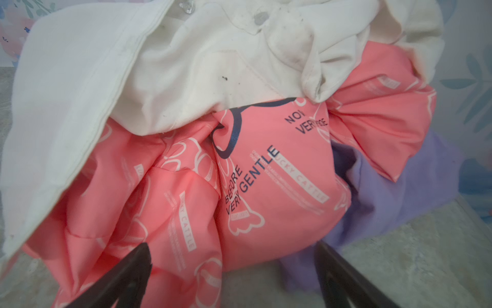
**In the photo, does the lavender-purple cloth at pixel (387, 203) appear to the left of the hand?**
No

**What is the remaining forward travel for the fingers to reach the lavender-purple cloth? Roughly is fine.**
5 cm

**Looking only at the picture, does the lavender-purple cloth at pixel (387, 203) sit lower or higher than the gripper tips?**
Higher

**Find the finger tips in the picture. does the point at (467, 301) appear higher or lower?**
Lower

